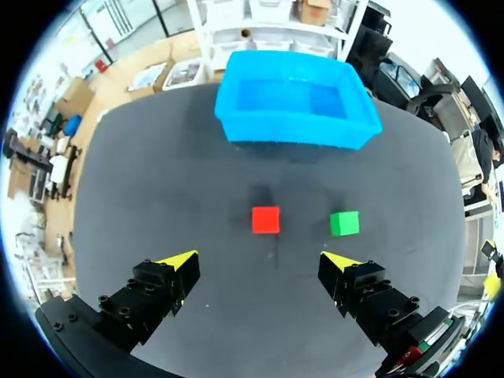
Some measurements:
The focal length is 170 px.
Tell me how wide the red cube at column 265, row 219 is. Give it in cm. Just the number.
3.3
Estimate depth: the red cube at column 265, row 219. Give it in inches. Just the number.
7.5
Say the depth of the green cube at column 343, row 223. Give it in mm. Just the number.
189
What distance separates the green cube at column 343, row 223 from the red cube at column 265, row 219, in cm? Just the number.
10.0
